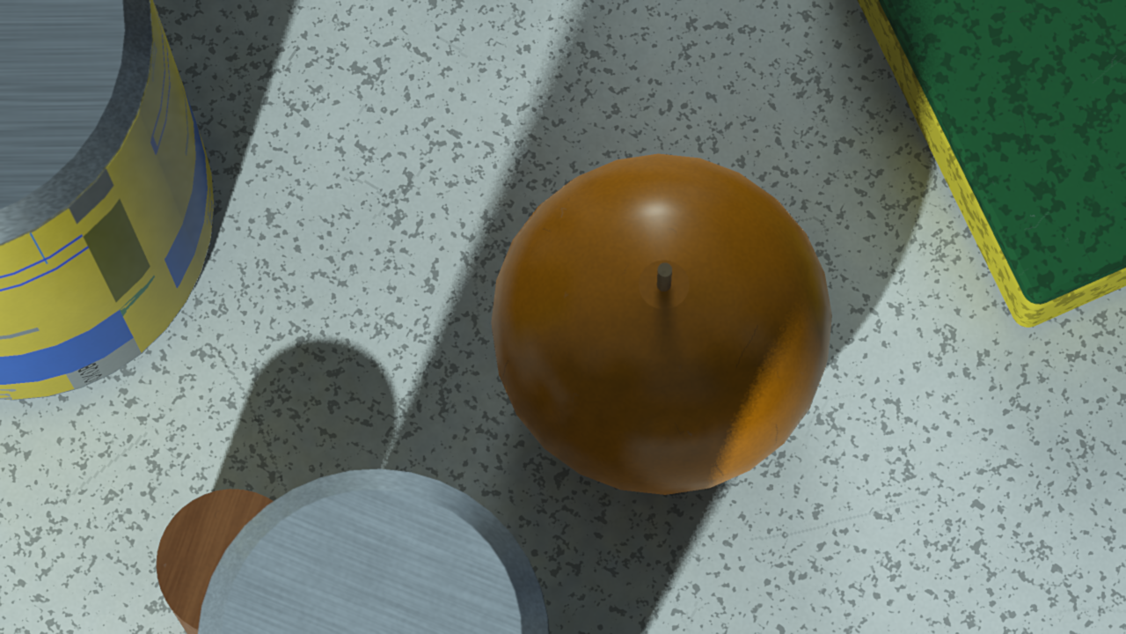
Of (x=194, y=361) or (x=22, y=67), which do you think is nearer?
(x=22, y=67)

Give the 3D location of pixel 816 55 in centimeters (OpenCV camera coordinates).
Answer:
(4.9, -5.0, 72.6)

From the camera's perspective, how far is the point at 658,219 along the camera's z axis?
661mm

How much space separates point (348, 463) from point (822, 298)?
0.098m

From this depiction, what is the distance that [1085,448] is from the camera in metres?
0.707

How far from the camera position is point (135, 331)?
2.277 feet

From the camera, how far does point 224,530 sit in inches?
26.36

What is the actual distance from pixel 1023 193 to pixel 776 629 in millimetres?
92

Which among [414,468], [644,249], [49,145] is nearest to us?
[49,145]

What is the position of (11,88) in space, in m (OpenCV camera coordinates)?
(-0.089, -0.037, 0.611)

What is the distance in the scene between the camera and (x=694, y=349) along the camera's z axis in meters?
0.656

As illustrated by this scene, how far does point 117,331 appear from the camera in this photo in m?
0.686

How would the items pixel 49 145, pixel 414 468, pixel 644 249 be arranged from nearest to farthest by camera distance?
pixel 49 145
pixel 644 249
pixel 414 468

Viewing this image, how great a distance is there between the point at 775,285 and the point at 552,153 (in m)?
0.076

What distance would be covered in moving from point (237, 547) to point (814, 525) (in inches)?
6.48

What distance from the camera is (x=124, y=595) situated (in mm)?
702

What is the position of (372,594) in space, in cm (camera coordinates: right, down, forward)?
(-2.9, 4.2, 56.6)

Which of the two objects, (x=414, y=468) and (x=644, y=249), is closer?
(x=644, y=249)

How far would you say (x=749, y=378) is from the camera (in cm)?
66.0

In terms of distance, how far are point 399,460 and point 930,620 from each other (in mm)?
103

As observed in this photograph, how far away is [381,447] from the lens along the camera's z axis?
2.324ft

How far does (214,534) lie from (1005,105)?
0.166 m
